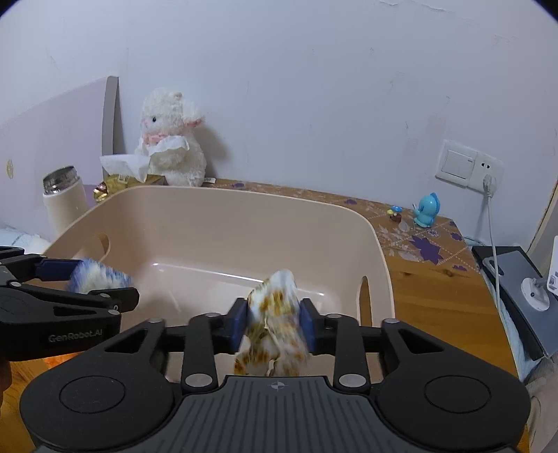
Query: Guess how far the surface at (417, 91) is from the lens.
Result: Approximately 39.0 centimeters.
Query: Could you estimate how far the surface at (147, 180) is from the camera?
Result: 43.1 centimeters or so.
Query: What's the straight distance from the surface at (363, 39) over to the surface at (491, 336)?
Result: ~54.4 centimeters
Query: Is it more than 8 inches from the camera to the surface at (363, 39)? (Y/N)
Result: Y
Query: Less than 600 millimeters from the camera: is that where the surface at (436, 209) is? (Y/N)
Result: Y
